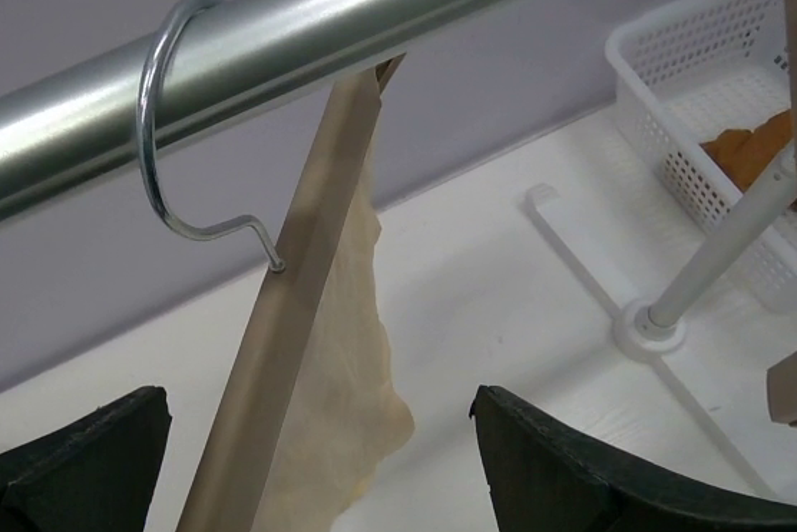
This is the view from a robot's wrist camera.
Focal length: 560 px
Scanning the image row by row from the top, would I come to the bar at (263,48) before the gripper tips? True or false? true
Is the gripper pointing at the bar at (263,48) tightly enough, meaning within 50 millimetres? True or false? false
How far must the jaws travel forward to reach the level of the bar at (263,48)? about 0.019 metres
